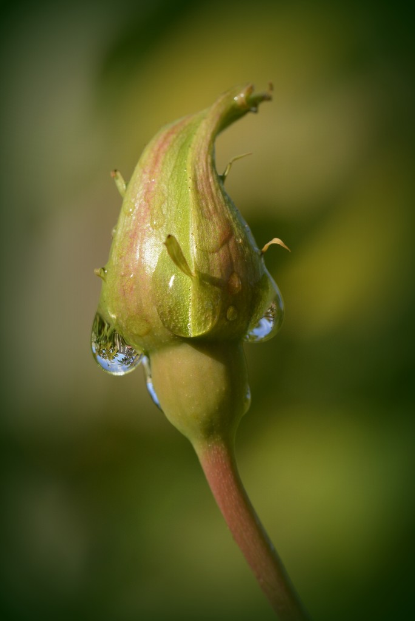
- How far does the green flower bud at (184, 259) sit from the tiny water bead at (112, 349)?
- 1.2 centimetres
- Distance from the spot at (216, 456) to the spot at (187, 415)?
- 0.3 centimetres
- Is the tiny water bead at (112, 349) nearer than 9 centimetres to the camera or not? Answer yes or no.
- Yes
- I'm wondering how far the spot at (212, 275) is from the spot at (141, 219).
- 0.6 centimetres
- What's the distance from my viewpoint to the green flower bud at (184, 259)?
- 5.9 centimetres
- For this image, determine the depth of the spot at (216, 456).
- 6.3 centimetres
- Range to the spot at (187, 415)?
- 6.3 centimetres
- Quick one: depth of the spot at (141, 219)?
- 6.1 centimetres
